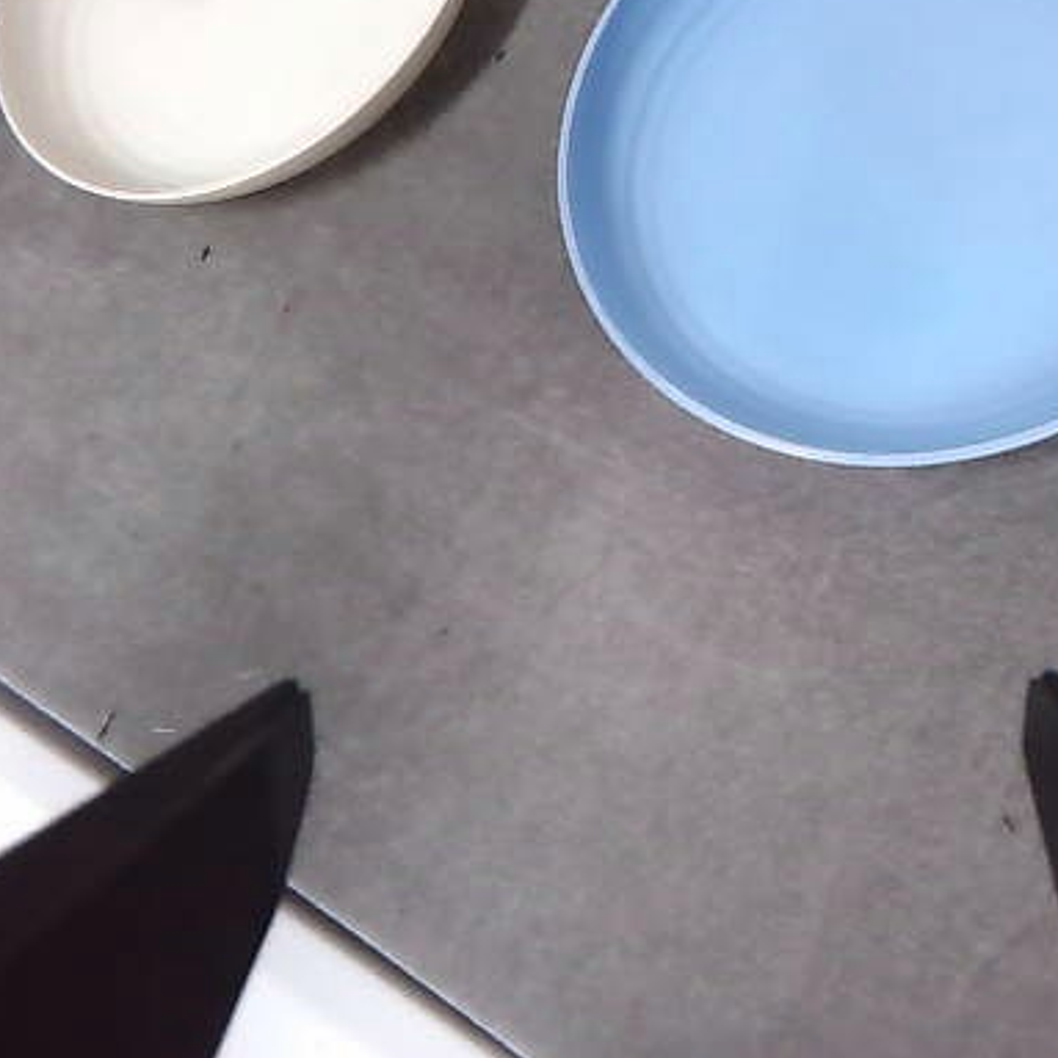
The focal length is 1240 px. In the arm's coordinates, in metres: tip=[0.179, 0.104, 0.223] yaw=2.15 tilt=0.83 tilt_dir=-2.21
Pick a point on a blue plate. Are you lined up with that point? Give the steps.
Blue plate: at (937, 133)
Spot straight below the gripper: (961, 850)
Error right in the image: about 0.011 m
Error up in the image: about 0.191 m
Image right, in the arm's axes = (cos(yaw), sin(yaw)) = (cos(2.15), sin(2.15)) = (-0.547, 0.837)
Image up, in the arm's axes = (-sin(yaw), cos(yaw)) = (-0.837, -0.547)
Move = error right * image right + error up * image up = 0.011 * (-0.547, 0.837) + 0.191 * (-0.837, -0.547) = (-0.166, -0.095) m
New position = tip + move = (0.179, 0.104) + (-0.166, -0.095) = (0.013, 0.009) m
Distance to move = sqrt((-0.166)^2 + (-0.095)^2) = 0.191 m
Lined up (within 0.02 m)? 0.191 >= 0.02, so no
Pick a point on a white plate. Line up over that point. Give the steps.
White plate: at (194, 42)
Spot straight below the gripper: (961, 850)
Error right in the image: about -0.247 m
Error up in the image: about 0.279 m
Image right, in the arm's axes = (cos(yaw), sin(yaw)) = (cos(2.15), sin(2.15)) = (-0.547, 0.837)
Image up, in the arm's axes = (-sin(yaw), cos(yaw)) = (-0.837, -0.547)
Move = error right * image right + error up * image up = -0.247 * (-0.547, 0.837) + 0.279 * (-0.837, -0.547) = (-0.098, -0.359) m
New position = tip + move = (0.179, 0.104) + (-0.098, -0.359) = (0.081, -0.255) m
Distance to move = sqrt((-0.098)^2 + (-0.359)^2) = 0.372 m
Lined up to begin with (within 0.02 m)? 0.372 >= 0.02, so no
